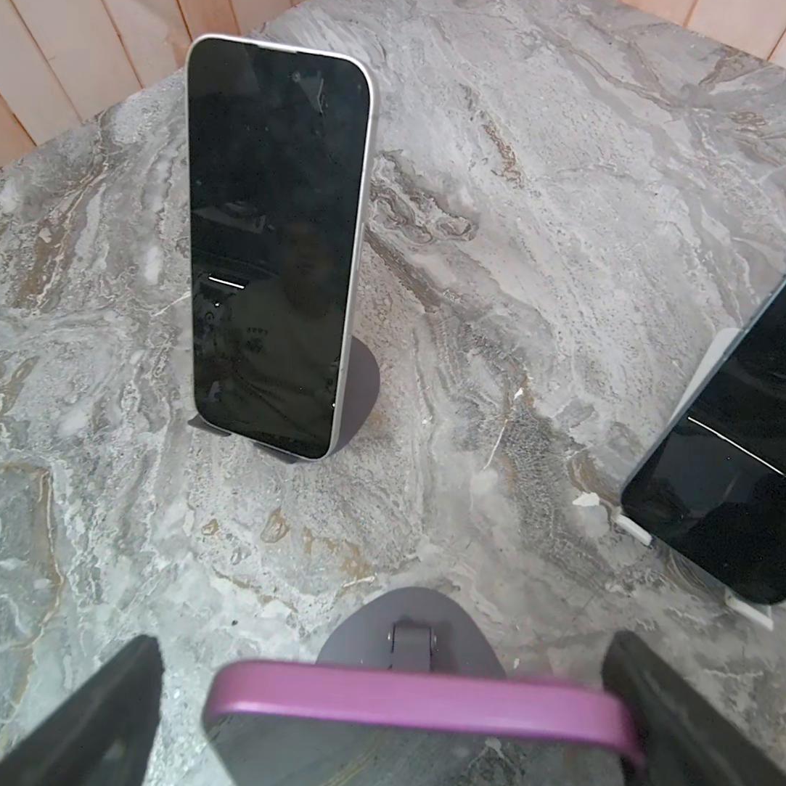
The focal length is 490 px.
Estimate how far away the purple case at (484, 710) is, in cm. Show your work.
Actual span ≈ 6.5 cm
Endpoints: (213, 683), (634, 726)
Span in the image = sqrt((634 - 213)^2 + (726 - 683)^2) = 423 px
Depth = focal length * actual span / span in the image = 490 * 6.5 / 423 = 7.5 cm
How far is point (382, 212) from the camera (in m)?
0.345
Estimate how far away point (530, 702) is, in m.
0.072
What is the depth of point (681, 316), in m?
0.285
